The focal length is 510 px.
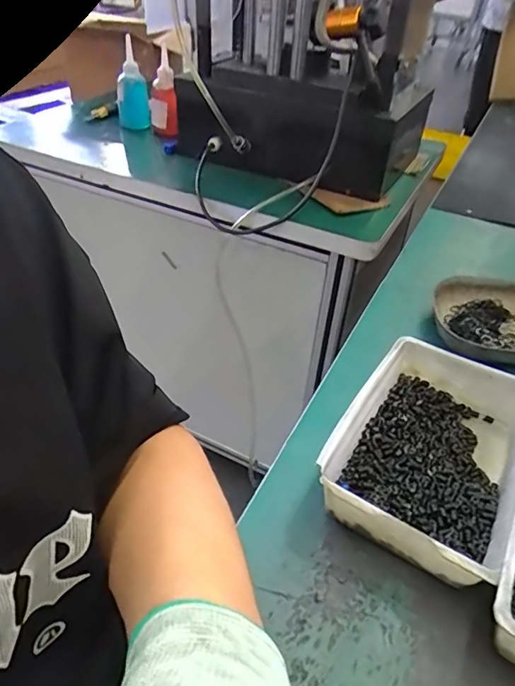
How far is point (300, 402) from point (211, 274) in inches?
10.71

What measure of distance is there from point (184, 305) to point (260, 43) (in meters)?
0.460

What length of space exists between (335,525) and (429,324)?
0.282m

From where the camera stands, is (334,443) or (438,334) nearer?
(334,443)

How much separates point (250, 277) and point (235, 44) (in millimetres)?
410

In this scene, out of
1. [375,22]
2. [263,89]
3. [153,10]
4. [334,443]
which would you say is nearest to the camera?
[334,443]

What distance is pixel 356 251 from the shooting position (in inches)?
28.73

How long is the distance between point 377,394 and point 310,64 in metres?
0.621

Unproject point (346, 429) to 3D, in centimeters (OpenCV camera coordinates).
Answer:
(7.0, 6.9, 40.1)

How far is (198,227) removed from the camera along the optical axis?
858mm

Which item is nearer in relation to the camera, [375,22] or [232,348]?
[375,22]

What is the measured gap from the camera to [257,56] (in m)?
0.844

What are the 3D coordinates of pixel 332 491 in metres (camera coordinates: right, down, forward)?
(0.053, 0.104, 0.354)

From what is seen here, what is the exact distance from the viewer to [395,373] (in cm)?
48.9

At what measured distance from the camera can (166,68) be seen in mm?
953

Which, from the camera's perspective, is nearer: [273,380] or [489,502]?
[489,502]

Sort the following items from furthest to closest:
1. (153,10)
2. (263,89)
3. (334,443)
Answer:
(263,89) > (153,10) > (334,443)

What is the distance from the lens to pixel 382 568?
1.193 ft

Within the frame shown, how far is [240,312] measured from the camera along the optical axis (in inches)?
34.30

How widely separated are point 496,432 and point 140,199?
2.266 feet

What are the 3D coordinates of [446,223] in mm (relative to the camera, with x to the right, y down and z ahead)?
(328, -209, 879)

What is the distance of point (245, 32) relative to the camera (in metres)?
0.852

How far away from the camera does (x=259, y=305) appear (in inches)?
34.08
